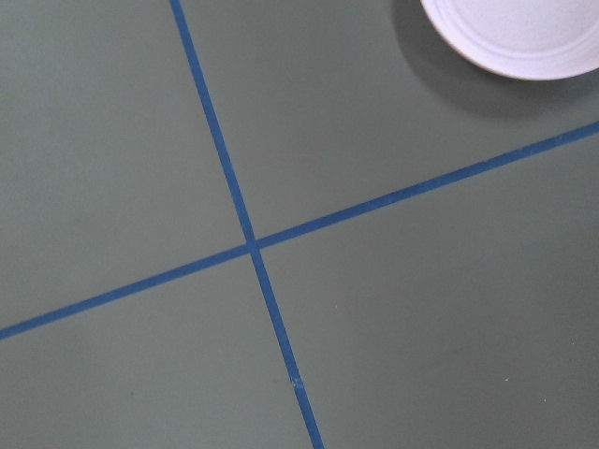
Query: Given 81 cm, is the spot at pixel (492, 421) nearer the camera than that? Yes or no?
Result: Yes
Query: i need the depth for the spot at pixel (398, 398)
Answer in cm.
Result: 41.3
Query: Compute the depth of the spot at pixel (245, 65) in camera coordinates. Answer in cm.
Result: 43.8
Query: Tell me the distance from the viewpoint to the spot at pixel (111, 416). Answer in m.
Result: 0.434
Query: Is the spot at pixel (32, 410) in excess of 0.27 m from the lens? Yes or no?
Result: Yes
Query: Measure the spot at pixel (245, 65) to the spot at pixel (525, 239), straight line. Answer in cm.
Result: 32.0
